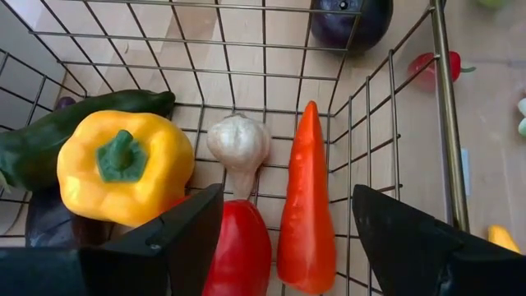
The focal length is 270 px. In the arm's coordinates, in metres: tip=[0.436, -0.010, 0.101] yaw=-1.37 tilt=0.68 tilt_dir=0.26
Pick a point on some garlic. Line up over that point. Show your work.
Garlic: at (238, 141)
Spot straight below the gripper: (286, 215)
Gap right in the picture ≈ -0.033 m
Gap up in the picture ≈ 0.051 m
Picture right, in the arm's axes = (cos(yaw), sin(yaw)) = (cos(-1.37), sin(-1.37)) = (0.199, -0.980)
Picture up, in the arm's axes = (-sin(yaw), cos(yaw)) = (0.980, 0.199)
Move = gap right × picture right + gap up × picture up = -0.033 × (0.199, -0.980) + 0.051 × (0.980, 0.199) = (0.043, 0.042) m
New position = tip + move = (0.436, -0.010) + (0.043, 0.042) = (0.479, 0.032) m
Distance to move = √(0.043² + 0.042²) = 0.060 m
Lined up before the move (within 0.02 m)? 0.060 ≥ 0.02, so no
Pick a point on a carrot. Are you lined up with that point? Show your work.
Carrot: at (306, 205)
Spot straight below the gripper: (286, 215)
Gap right in the picture ≈ 0.014 m
Gap up in the picture ≈ 0.006 m
Picture right, in the arm's axes = (cos(yaw), sin(yaw)) = (cos(-1.37), sin(-1.37)) = (0.199, -0.980)
Picture up, in the arm's axes = (-sin(yaw), cos(yaw)) = (0.980, 0.199)
Move = gap right × picture right + gap up × picture up = 0.014 × (0.199, -0.980) + 0.006 × (0.980, 0.199) = (0.009, -0.013) m
New position = tip + move = (0.436, -0.010) + (0.009, -0.013) = (0.445, -0.023) m
Distance to move = √(0.009² + (-0.013)²) = 0.016 m
Lined up (within 0.02 m)? 0.016 < 0.02, so yes
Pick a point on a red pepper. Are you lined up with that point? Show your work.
Red pepper: at (242, 246)
Spot straight below the gripper: (286, 215)
Gap right in the picture ≈ -0.025 m
Gap up in the picture ≈ -0.019 m
Picture right, in the arm's axes = (cos(yaw), sin(yaw)) = (cos(-1.37), sin(-1.37)) = (0.199, -0.980)
Picture up, in the arm's axes = (-sin(yaw), cos(yaw)) = (0.980, 0.199)
Move = gap right × picture right + gap up × picture up = -0.025 × (0.199, -0.980) + (-0.019) × (0.980, 0.199) = (-0.024, 0.021) m
New position = tip + move = (0.436, -0.010) + (-0.024, 0.021) = (0.412, 0.011) m
Distance to move = √((-0.024)² + 0.021²) = 0.032 m
Lined up (within 0.02 m)? 0.032 ≥ 0.02, so no
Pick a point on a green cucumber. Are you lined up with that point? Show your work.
Green cucumber: at (48, 137)
Spot straight below the gripper: (286, 215)
Gap right in the picture ≈ -0.155 m
Gap up in the picture ≈ 0.047 m
Picture right, in the arm's axes = (cos(yaw), sin(yaw)) = (cos(-1.37), sin(-1.37)) = (0.199, -0.980)
Picture up, in the arm's axes = (-sin(yaw), cos(yaw)) = (0.980, 0.199)
Move = gap right × picture right + gap up × picture up = -0.155 × (0.199, -0.980) + 0.047 × (0.980, 0.199) = (0.015, 0.161) m
New position = tip + move = (0.436, -0.010) + (0.015, 0.161) = (0.451, 0.151) m
Distance to move = √(0.015² + 0.161²) = 0.162 m
Lined up (within 0.02 m)? 0.162 ≥ 0.02, so no
